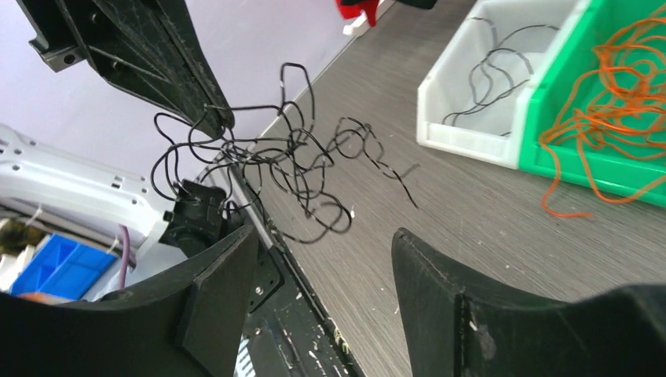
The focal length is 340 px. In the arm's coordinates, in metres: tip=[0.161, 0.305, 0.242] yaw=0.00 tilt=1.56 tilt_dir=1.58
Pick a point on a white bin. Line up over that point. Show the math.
White bin: pixel (479, 135)
Going straight down, the gripper lands at: (468, 348)
Gap right in the image ≈ 0.075 m
Gap up in the image ≈ 0.182 m
Image right, in the arm's axes = (cos(yaw), sin(yaw)) = (cos(0.00), sin(0.00)) = (1.000, 0.000)
Image up, in the arm's axes = (-sin(yaw), cos(yaw)) = (0.000, 1.000)
Move = gap right · image right + gap up · image up = 0.075 · (1.000, 0.000) + 0.182 · (0.000, 1.000) = (0.075, 0.182) m
New position = tip + move = (0.161, 0.305) + (0.075, 0.182) = (0.236, 0.487) m
Length of the move = √(0.075² + 0.182²) = 0.197 m
Lined up before the move (within 0.02 m)? 0.197 ≥ 0.02, so no
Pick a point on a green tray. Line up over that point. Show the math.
Green tray: pixel (623, 174)
Going straight down, the gripper lands at: (468, 348)
Gap right in the image ≈ 0.157 m
Gap up in the image ≈ 0.092 m
Image right, in the arm's axes = (cos(yaw), sin(yaw)) = (cos(0.00), sin(0.00)) = (1.000, 0.000)
Image up, in the arm's axes = (-sin(yaw), cos(yaw)) = (0.000, 1.000)
Move = gap right · image right + gap up · image up = 0.157 · (1.000, 0.000) + 0.092 · (0.000, 1.000) = (0.157, 0.092) m
New position = tip + move = (0.161, 0.305) + (0.157, 0.092) = (0.318, 0.397) m
Length of the move = √(0.157² + 0.092²) = 0.182 m
Lined up before the move (within 0.02 m)? 0.182 ≥ 0.02, so no
